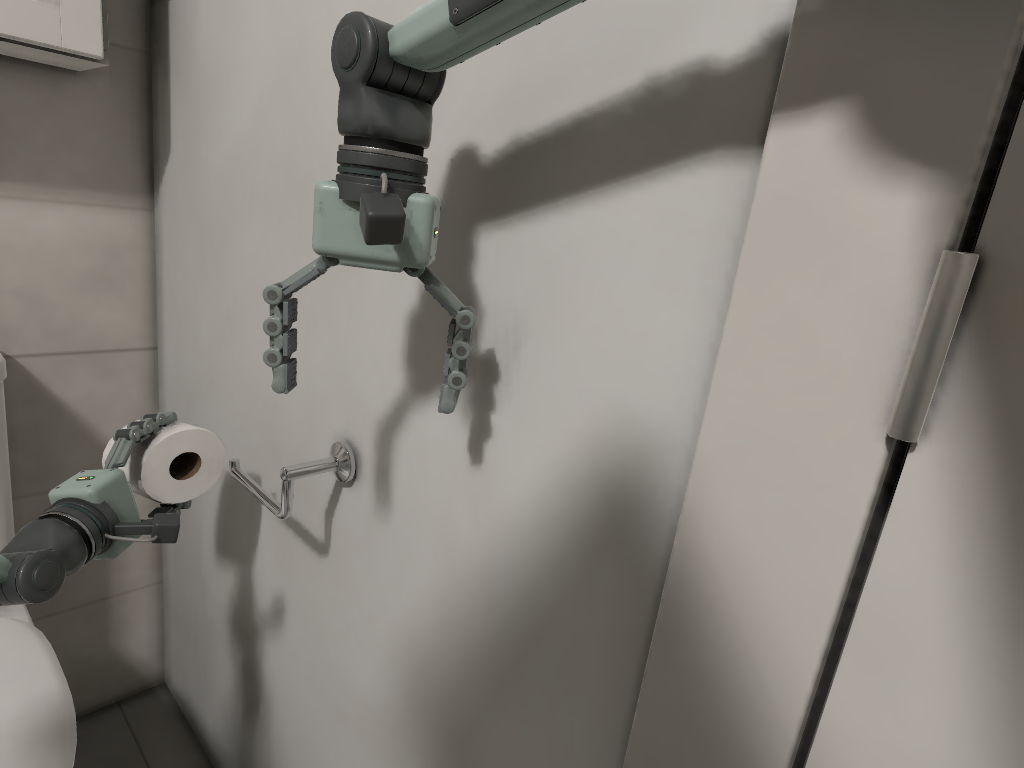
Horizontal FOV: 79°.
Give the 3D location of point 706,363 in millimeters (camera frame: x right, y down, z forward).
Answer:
(123, -13, 392)

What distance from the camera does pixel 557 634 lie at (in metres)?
0.508

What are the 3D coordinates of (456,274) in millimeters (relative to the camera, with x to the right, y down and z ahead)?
(-49, -97, 548)

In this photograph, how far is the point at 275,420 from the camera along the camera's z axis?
833 mm

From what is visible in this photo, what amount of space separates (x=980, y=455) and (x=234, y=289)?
87.1 cm

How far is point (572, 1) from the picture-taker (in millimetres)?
329

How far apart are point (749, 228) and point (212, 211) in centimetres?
81.9

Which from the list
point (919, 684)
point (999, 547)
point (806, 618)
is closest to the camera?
point (999, 547)

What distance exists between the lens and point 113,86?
0.992 m

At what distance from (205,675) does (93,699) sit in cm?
30.5

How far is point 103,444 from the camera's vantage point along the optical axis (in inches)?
44.43

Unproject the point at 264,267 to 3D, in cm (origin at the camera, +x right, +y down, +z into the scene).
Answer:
(-32.4, -15.3, 80.9)

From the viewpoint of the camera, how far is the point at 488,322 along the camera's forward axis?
0.526 m

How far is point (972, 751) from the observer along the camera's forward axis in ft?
0.983

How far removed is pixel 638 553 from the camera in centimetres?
44.3

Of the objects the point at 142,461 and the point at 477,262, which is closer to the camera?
the point at 477,262

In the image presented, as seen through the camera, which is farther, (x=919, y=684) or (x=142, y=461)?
(x=142, y=461)

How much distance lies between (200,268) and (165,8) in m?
0.402

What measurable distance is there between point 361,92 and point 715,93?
22.3 centimetres

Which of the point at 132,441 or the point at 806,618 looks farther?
the point at 132,441

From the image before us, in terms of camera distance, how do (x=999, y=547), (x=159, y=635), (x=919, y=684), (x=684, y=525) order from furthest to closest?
1. (x=159, y=635)
2. (x=684, y=525)
3. (x=919, y=684)
4. (x=999, y=547)

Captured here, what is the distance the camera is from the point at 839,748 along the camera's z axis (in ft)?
1.127

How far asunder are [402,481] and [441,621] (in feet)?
0.475
